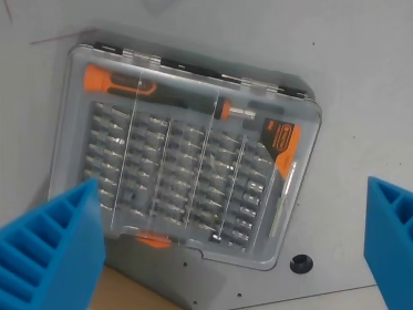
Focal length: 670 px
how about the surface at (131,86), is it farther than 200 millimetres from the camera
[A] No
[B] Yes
B

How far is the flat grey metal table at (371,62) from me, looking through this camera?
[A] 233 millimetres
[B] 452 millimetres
B

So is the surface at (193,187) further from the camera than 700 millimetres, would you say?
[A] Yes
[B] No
B

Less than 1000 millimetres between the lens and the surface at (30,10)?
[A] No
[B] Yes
B

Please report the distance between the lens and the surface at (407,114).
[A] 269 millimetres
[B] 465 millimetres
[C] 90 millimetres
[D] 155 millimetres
B

